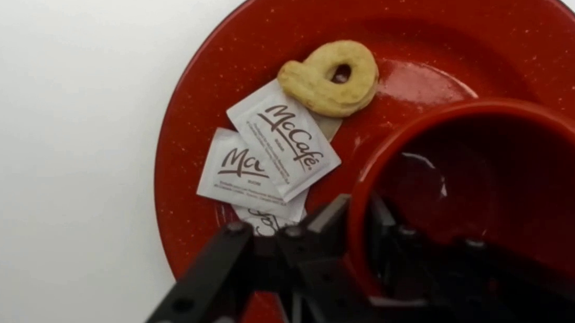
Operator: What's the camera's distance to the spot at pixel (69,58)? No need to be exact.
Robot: 24 cm
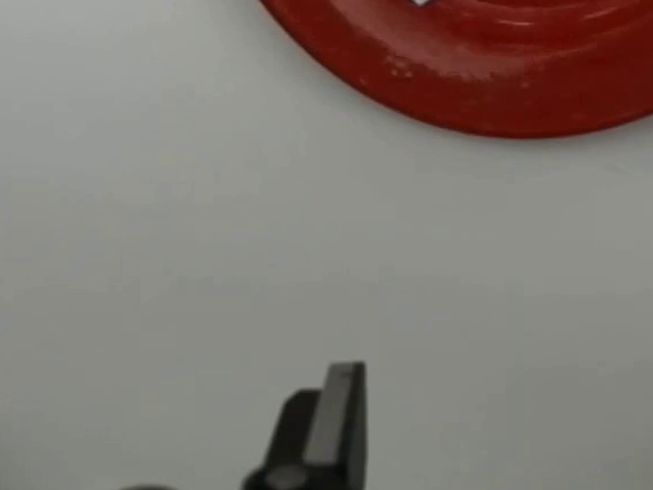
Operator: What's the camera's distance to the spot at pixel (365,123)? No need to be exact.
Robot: 36 cm
